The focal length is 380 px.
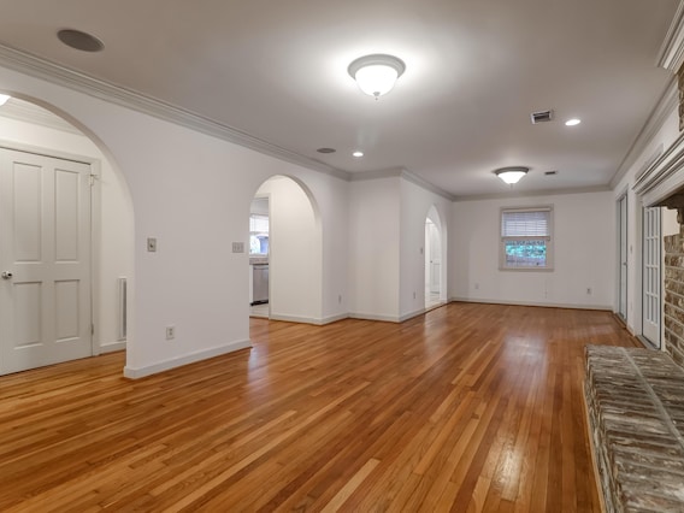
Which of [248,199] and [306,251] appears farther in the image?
[306,251]

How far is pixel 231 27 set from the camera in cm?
236

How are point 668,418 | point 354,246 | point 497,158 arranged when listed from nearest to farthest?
point 668,418 < point 497,158 < point 354,246

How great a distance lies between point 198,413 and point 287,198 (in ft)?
14.0

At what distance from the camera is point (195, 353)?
3914 mm

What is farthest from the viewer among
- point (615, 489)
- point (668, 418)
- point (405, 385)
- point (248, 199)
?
point (248, 199)

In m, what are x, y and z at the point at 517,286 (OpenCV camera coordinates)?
(3.87, 0.65, 8.30)

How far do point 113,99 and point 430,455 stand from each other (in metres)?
3.62

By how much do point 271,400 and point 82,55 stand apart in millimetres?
2850

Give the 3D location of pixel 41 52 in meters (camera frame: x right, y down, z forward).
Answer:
(-2.08, -1.42, 2.64)

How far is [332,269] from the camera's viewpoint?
6.20 meters

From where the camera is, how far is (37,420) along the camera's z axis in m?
2.55

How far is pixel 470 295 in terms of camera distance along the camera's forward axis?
881cm

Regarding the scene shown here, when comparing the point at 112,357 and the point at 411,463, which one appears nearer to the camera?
the point at 411,463

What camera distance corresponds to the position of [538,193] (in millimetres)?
7997

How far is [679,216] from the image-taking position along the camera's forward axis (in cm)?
244

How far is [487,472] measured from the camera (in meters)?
1.93

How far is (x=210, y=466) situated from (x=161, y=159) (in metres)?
2.78

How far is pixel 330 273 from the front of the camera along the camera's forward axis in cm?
613

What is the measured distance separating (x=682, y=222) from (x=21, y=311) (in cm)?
548

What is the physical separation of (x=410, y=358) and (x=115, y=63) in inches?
146

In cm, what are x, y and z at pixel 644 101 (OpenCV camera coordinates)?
(278, -142, 344)
